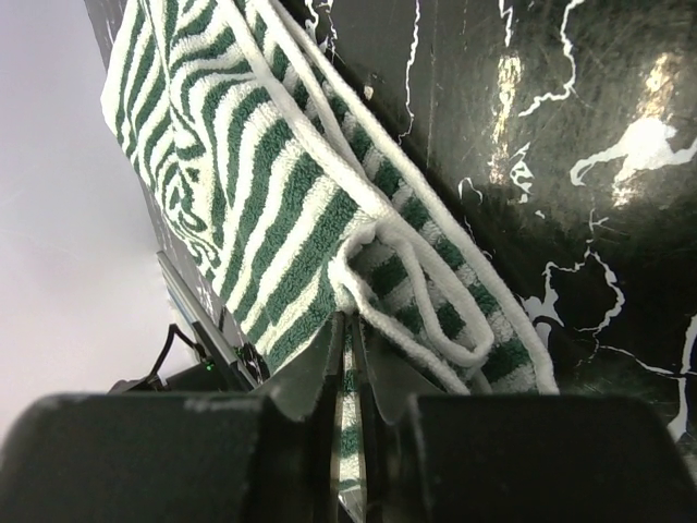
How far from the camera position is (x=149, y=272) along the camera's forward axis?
0.743 metres

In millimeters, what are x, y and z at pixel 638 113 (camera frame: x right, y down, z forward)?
(51, -27, 76)

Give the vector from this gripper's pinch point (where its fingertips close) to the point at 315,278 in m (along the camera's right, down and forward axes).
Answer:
(-0.012, -0.015, 0.005)

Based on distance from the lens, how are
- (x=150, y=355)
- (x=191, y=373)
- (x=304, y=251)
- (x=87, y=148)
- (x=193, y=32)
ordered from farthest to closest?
(x=150, y=355) > (x=87, y=148) > (x=191, y=373) > (x=193, y=32) > (x=304, y=251)

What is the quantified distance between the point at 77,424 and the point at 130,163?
0.713 m

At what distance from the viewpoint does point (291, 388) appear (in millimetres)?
82

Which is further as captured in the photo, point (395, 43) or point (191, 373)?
point (191, 373)

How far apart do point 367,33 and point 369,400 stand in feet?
0.346

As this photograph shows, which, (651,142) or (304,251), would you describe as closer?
(651,142)

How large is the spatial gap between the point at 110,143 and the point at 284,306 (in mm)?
583

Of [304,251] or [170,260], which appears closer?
[304,251]

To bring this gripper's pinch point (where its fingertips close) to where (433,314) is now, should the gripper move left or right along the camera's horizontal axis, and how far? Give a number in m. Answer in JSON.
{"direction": "right", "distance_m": 0.025}

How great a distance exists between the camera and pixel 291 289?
0.171 m

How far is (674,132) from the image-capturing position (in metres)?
0.072

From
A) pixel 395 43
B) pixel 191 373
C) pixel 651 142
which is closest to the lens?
pixel 651 142

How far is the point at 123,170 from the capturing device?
2.122 feet

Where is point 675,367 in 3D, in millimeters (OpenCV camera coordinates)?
(65, 20, 85)

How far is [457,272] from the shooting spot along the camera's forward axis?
12.3 centimetres

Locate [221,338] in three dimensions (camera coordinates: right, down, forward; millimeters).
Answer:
(-155, 85, 502)

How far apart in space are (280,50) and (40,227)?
636mm

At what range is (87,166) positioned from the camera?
2.029 feet

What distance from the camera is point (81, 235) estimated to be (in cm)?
65.4

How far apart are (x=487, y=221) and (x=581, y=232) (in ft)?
0.084

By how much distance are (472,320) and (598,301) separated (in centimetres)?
3.5

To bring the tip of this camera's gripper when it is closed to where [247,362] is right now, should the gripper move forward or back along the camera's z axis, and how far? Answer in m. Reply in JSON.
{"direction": "forward", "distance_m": 0.281}

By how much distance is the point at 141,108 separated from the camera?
251mm

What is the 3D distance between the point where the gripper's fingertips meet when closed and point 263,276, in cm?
5.3
